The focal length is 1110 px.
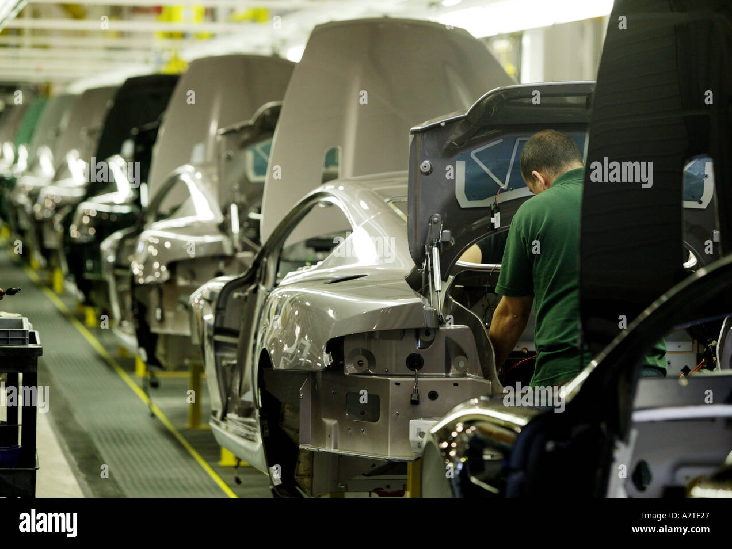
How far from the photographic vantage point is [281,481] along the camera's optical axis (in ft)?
16.1

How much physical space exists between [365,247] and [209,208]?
126 inches

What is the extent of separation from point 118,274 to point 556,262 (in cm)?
564

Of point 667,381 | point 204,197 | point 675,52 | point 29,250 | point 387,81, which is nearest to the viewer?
point 667,381

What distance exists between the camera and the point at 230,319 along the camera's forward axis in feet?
19.6

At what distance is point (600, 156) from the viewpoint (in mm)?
3577

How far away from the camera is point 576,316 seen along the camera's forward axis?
401 centimetres

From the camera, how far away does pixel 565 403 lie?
9.10 feet

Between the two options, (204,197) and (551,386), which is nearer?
(551,386)

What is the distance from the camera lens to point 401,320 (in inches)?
161

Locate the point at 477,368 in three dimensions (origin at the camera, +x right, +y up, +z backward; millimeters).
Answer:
(424, -356, -4223)

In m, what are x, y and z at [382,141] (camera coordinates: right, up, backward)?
(0.09, 0.77, -6.39)

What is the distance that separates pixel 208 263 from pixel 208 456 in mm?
1462

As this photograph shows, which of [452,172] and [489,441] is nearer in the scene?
[489,441]

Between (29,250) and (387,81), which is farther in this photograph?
(29,250)

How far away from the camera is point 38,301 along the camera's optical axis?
13.5 metres

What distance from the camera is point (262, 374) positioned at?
5.04 m

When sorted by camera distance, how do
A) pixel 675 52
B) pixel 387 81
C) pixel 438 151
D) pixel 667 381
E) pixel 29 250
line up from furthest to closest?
pixel 29 250 → pixel 387 81 → pixel 438 151 → pixel 675 52 → pixel 667 381

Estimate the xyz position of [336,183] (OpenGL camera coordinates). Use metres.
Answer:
(-0.14, 0.42, -5.18)

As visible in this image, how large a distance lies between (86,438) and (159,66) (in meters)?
10.6

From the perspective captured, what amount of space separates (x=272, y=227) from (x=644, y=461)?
419 centimetres

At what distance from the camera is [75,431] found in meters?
7.25

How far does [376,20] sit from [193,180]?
2.13 meters
